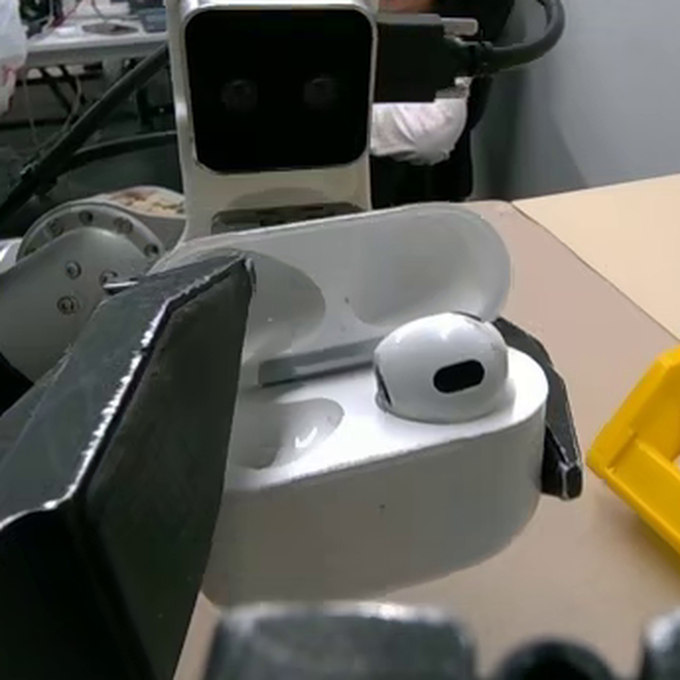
Is the earbud too broad to fit between fingers with a 0.036 m opening?
Answer:
No
Taking the bin at pixel [671, 513] as the reference, is the earbud farther or closer from the camera's point of view?
Answer:
closer
Which is it in the photo: is the bin at pixel [671, 513] to the left or to the right of the earbud?
Answer:
right
